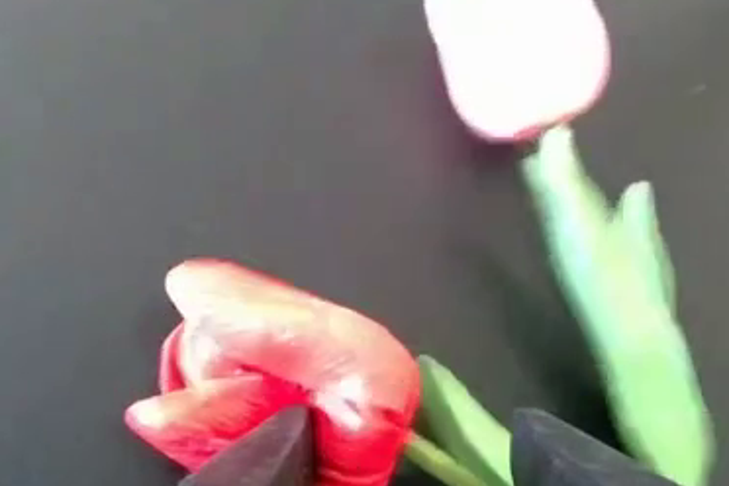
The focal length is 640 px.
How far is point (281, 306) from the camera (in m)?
0.102
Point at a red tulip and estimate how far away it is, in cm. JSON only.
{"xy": [281, 387], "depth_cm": 10.2}
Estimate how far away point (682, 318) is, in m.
0.156
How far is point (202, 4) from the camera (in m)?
0.137
